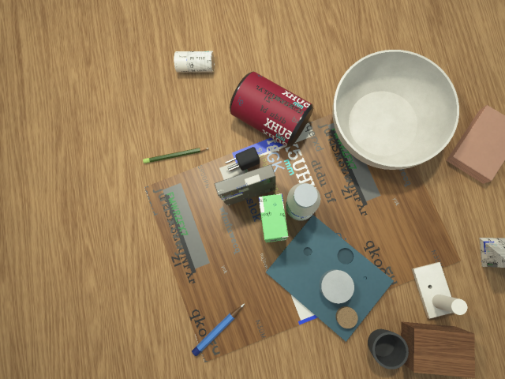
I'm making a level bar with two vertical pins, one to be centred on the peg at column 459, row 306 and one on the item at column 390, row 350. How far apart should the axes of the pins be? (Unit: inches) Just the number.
4
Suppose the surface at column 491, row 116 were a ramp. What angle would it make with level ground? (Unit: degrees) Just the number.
0
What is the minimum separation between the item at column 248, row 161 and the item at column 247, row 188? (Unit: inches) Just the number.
1
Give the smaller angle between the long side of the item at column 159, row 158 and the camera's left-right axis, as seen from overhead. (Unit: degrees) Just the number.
11
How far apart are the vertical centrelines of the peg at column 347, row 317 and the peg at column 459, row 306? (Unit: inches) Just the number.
5
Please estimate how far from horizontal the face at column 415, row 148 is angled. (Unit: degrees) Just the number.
46
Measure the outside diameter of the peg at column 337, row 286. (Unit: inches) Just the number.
2
